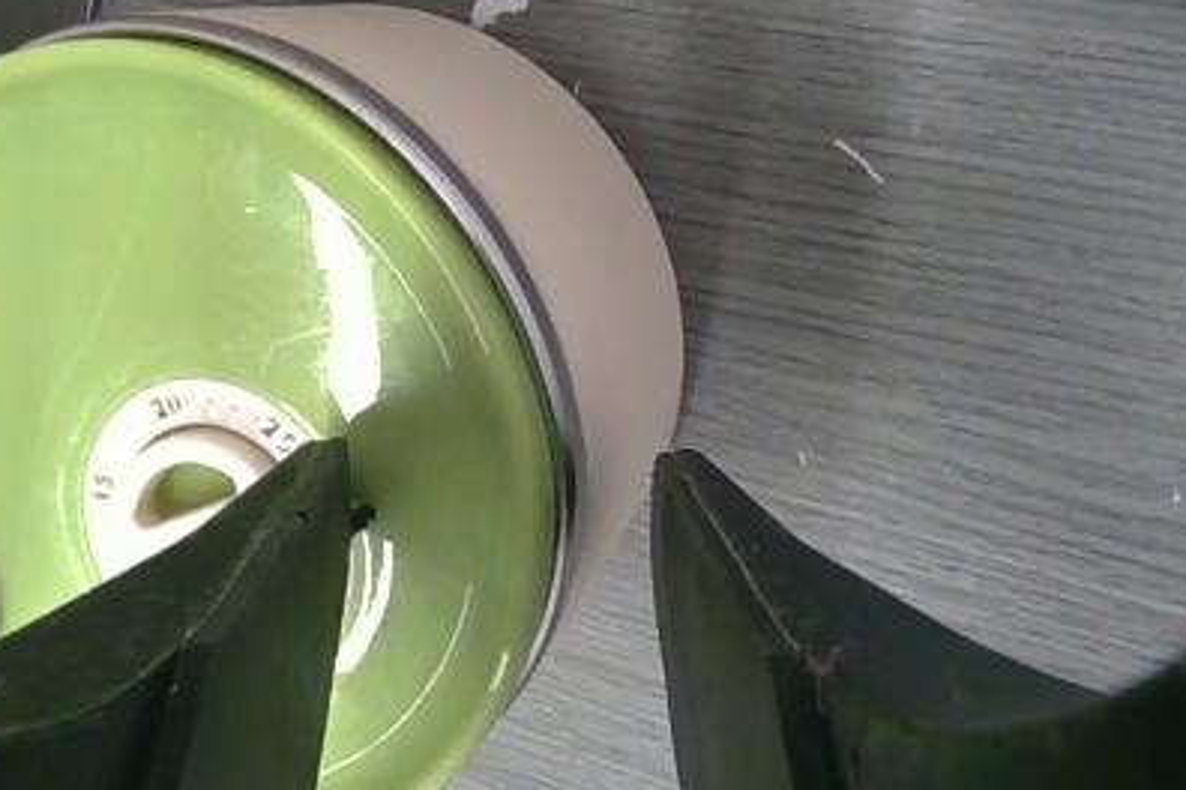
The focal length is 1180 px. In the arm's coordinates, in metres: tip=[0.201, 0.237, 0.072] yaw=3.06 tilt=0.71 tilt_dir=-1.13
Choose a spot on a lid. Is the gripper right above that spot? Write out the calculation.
Lid: at (124, 270)
Going straight down, the gripper lands at: (499, 471)
Error right in the picture ≈ -0.050 m
Error up in the picture ≈ 0.023 m
Picture right, in the arm's axes = (cos(yaw), sin(yaw)) = (cos(3.06), sin(3.06)) = (-0.997, 0.082)
Picture up, in the arm's axes = (-sin(yaw), cos(yaw)) = (-0.082, -0.997)
Move = error right × picture right + error up × picture up = -0.050 × (-0.997, 0.082) + 0.023 × (-0.082, -0.997) = (0.048, -0.027) m
Target = tip + move = (0.201, 0.237) + (0.048, -0.027) = (0.249, 0.210) m
Distance to move = √(0.048² + (-0.027)²) = 0.055 m
Lined up (within 0.02 m)? 0.055 ≥ 0.02, so no
